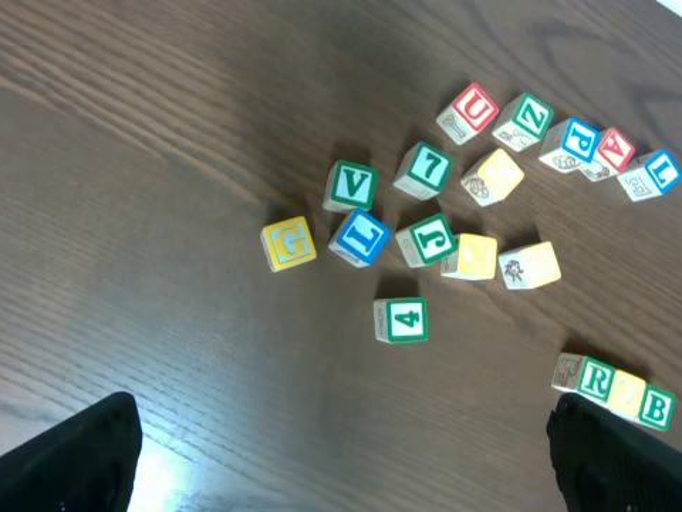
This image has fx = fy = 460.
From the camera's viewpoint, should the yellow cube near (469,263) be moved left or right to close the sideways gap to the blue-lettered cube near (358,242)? Left
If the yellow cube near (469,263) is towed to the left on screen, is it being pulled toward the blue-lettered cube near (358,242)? Yes
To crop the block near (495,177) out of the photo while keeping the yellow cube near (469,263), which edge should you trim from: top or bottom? Top
